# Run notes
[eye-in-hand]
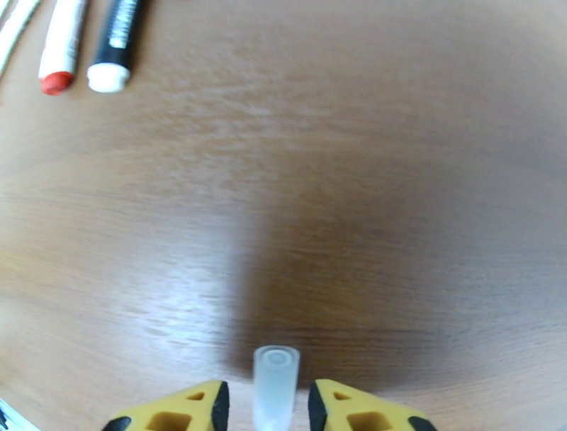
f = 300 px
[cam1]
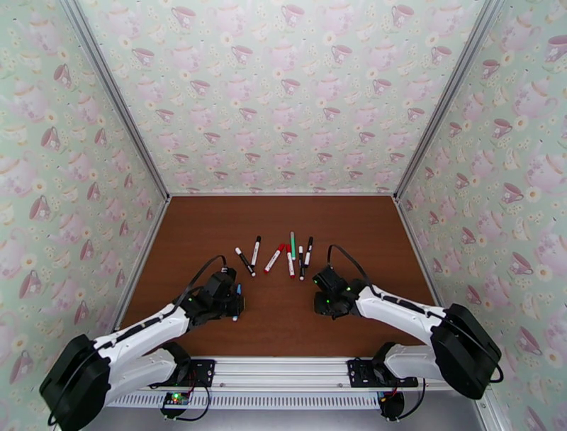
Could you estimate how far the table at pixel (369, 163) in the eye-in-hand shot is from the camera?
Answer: 90 millimetres
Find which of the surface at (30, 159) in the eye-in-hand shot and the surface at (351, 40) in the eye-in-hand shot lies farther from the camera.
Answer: the surface at (30, 159) in the eye-in-hand shot
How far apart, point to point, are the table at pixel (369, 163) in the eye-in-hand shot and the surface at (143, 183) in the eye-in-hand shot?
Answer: 79 millimetres
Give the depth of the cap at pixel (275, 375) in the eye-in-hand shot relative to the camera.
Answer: 105 millimetres
